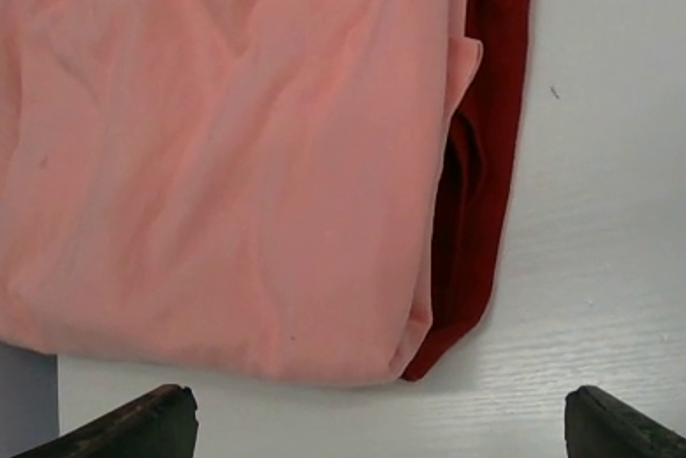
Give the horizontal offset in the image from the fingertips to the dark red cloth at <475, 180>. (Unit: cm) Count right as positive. 3.8
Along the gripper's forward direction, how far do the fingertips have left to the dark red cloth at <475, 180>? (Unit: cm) 14.6
